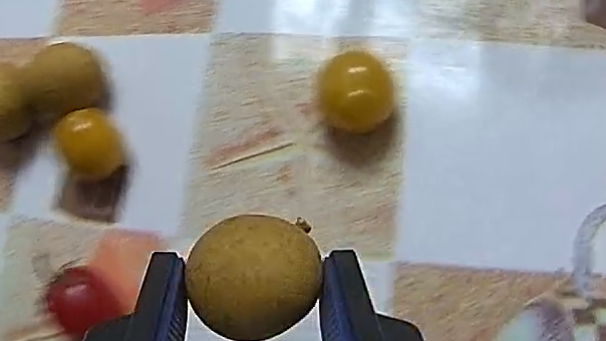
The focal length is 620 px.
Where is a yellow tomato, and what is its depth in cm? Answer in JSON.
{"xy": [356, 86], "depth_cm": 16.1}
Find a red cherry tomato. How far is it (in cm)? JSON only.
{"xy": [77, 294], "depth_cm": 16.4}
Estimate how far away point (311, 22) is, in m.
0.191
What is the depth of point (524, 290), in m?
0.149
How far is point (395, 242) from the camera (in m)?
0.163
